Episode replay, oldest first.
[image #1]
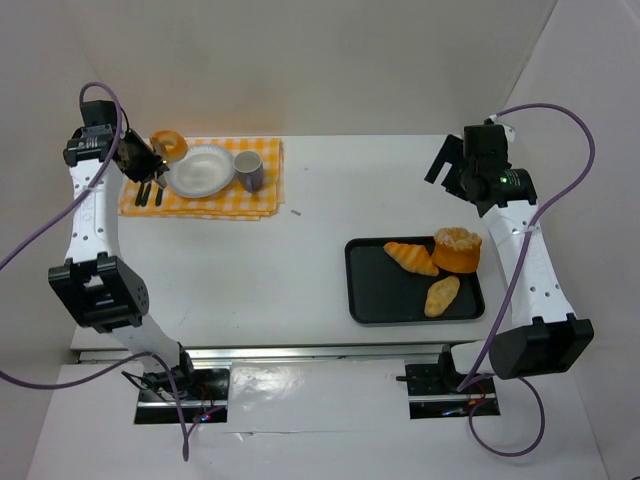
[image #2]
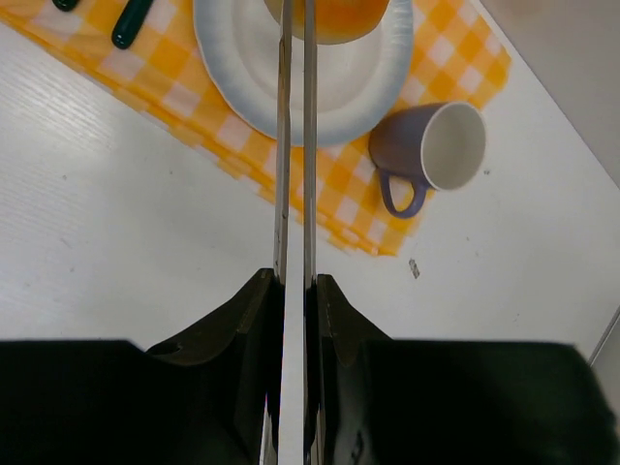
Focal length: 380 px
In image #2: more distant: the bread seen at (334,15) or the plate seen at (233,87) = the plate
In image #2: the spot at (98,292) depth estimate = 14 inches
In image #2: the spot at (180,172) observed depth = 14 inches
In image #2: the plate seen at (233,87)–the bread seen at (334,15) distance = 5 inches
